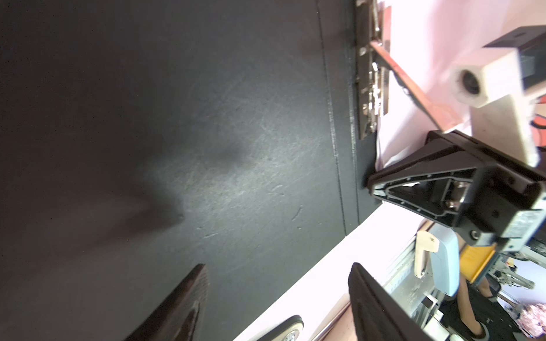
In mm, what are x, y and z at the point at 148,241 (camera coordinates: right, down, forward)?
(-65, 35, 104)

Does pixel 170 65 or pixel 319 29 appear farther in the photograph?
pixel 319 29

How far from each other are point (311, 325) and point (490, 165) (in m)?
0.258

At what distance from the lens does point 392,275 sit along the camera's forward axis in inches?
14.75

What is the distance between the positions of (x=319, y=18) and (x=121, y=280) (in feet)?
0.553

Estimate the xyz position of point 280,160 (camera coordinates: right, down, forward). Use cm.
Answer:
(0.5, -0.6, 12.8)

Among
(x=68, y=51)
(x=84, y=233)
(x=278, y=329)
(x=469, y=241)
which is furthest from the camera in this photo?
(x=278, y=329)

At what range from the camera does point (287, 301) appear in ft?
0.676

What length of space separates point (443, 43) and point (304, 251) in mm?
218

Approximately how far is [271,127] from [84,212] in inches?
3.74

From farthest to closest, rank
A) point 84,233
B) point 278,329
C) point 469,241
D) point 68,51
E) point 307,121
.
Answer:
point 278,329 → point 469,241 → point 307,121 → point 84,233 → point 68,51

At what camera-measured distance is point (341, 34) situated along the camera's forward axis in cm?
11.5

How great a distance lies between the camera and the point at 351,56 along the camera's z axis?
0.413ft

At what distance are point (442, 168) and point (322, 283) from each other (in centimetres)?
16.8

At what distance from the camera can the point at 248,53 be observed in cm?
9.3

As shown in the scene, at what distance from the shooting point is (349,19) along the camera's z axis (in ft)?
0.375

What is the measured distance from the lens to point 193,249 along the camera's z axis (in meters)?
0.120

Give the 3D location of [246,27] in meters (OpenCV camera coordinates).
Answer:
(-0.012, -0.061, 0.089)

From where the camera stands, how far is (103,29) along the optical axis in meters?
0.067

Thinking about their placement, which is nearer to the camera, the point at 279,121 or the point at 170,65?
the point at 170,65

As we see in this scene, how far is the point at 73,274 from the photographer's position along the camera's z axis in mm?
92

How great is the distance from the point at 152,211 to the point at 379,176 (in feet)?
0.611

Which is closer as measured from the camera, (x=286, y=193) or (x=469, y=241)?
(x=286, y=193)
